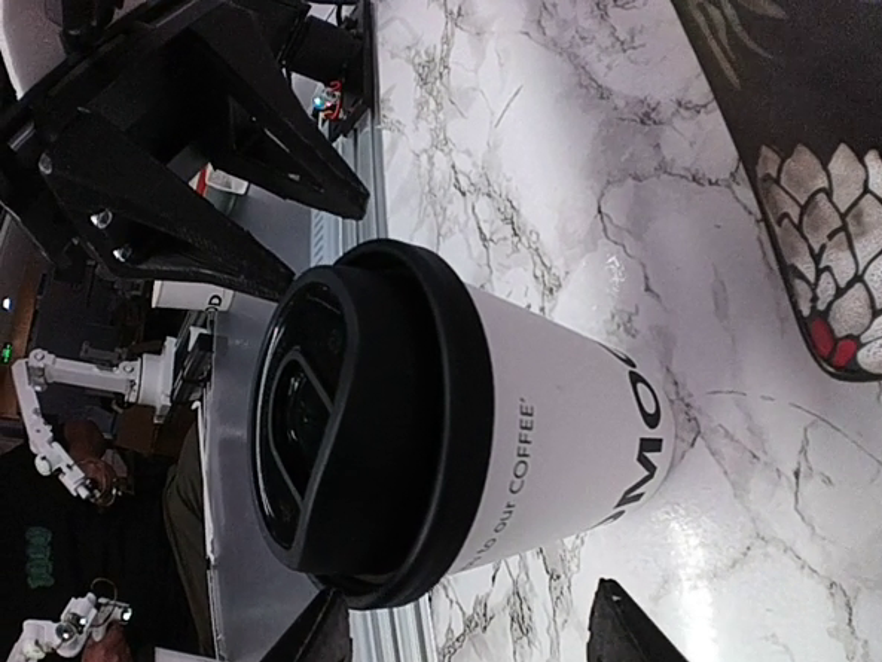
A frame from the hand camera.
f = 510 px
[request] From the jaws, how far left or right is the cup at pixel <441, 432>?
[reply] Left: 0.005 m.
[request] If the end effector travels 0.03 m straight along where it's pointed, does it stop short of the cup at pixel <441, 432>?
[reply] No.
[request] vertical gripper-frame offset to the cup at pixel <441, 432>?
[reply] Up: 0.034 m.
